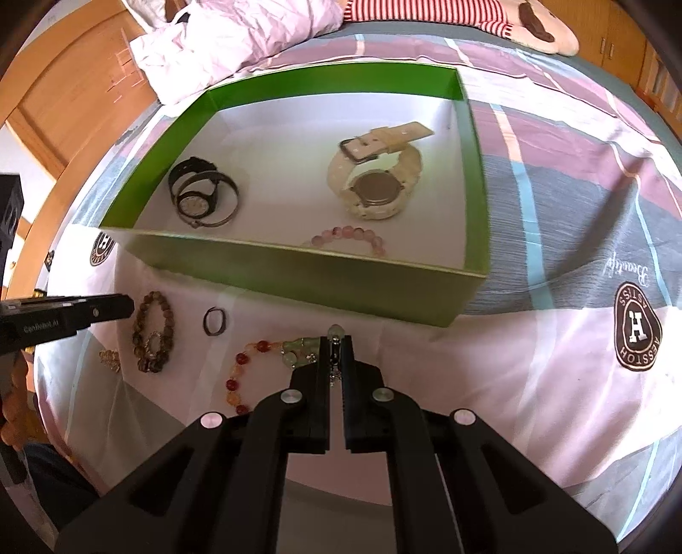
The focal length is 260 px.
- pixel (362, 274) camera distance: 11.0 cm
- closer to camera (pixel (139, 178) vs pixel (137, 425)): pixel (137, 425)
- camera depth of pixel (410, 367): 14.3 cm
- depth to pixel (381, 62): 17.6 cm
